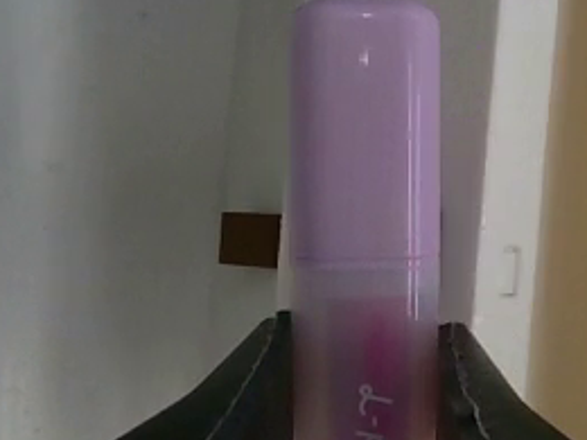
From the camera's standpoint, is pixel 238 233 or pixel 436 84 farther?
pixel 238 233

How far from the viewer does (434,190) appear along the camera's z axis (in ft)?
0.461

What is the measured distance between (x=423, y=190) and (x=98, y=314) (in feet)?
0.773

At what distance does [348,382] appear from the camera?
0.450 ft

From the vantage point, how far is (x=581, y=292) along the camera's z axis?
0.240 m

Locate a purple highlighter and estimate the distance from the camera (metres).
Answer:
[364,368], 0.137 metres

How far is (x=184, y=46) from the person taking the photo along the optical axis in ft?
1.195

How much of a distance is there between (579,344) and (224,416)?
16.4cm

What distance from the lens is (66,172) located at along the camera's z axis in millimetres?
344

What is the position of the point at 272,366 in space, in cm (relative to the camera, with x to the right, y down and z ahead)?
(-0.3, 2.0, 12.2)

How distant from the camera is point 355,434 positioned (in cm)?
13.7

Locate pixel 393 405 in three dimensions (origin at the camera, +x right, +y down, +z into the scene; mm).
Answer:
(16, 29, 137)

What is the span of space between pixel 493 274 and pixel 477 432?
6.1 centimetres

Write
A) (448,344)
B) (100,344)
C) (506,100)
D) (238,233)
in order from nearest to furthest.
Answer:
(448,344) → (506,100) → (238,233) → (100,344)

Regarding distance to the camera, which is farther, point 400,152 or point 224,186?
point 224,186

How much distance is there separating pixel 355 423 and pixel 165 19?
256 millimetres

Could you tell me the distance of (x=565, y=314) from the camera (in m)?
0.239

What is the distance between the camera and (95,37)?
34.8 centimetres
